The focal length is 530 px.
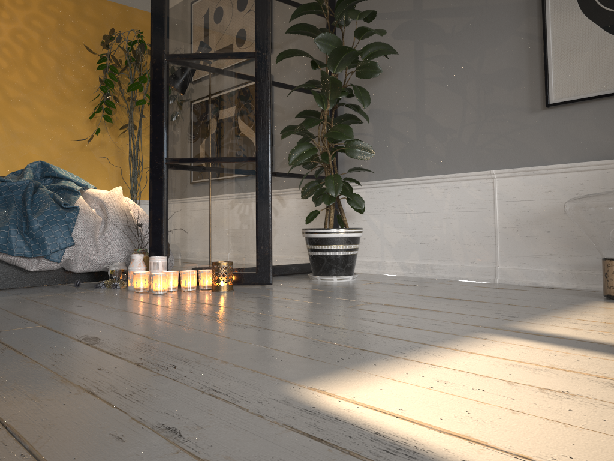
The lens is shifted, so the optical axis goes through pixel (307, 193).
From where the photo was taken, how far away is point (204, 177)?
278 centimetres

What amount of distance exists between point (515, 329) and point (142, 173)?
4688 mm

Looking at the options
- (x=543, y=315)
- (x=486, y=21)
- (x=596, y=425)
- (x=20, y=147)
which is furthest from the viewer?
(x=20, y=147)

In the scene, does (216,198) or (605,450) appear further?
(216,198)

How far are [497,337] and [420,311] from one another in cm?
47

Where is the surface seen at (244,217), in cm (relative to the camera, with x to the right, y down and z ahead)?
(-33, 12, 275)

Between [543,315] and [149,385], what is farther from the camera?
[543,315]

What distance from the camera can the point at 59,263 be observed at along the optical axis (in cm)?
280

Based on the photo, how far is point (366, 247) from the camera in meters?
3.51

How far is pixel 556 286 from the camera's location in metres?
2.58

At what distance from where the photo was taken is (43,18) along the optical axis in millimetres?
4977

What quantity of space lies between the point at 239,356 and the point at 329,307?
78 centimetres

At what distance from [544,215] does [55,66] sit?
14.7 ft

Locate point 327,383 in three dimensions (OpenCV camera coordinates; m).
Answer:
(0.04, 0.37, 1.04)

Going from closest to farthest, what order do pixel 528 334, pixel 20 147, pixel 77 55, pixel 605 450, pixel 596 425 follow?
1. pixel 605 450
2. pixel 596 425
3. pixel 528 334
4. pixel 20 147
5. pixel 77 55

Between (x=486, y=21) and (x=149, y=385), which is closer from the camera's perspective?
(x=149, y=385)

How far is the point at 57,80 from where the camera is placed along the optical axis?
503cm

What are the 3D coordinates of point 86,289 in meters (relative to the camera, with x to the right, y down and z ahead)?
(-1.12, 0.48, 2.69)

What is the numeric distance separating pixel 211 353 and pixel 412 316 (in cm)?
77

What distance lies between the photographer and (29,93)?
486 cm

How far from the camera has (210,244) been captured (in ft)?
9.04

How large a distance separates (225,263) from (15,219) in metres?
1.14

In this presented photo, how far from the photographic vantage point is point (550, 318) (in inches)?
67.8
